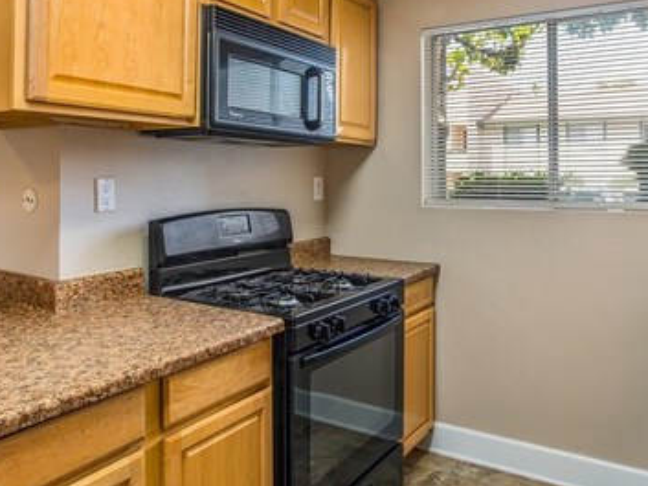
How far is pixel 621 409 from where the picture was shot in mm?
2486

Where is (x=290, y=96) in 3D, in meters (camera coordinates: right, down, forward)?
(-0.13, -0.57, 2.22)

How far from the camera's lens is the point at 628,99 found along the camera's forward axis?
7.83 feet

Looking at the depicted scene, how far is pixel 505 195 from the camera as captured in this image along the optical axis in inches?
106

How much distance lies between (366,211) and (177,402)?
1751 millimetres

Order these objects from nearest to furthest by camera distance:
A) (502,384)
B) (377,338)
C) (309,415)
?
(309,415) → (377,338) → (502,384)

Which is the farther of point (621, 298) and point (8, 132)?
point (621, 298)

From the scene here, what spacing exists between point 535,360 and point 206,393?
166cm

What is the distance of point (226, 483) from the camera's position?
1.64 metres

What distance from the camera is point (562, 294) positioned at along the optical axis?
2554 mm

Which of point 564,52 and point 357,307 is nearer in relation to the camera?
point 357,307

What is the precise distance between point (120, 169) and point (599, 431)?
2.20 meters

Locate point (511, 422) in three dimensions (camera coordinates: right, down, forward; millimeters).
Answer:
(846, 803, 2736)

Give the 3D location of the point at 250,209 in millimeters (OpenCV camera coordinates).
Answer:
(-320, -150, 2556)

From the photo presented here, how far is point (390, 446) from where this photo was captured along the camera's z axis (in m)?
2.39

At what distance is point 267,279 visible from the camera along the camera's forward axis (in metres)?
2.43

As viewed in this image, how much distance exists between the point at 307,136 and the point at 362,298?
2.24ft

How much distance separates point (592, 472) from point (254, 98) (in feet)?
6.81

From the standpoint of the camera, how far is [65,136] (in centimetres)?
188

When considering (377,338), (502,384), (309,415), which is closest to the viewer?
(309,415)

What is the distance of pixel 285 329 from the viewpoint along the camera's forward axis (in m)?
1.78

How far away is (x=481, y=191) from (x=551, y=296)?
0.56 metres

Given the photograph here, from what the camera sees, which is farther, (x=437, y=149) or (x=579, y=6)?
(x=437, y=149)
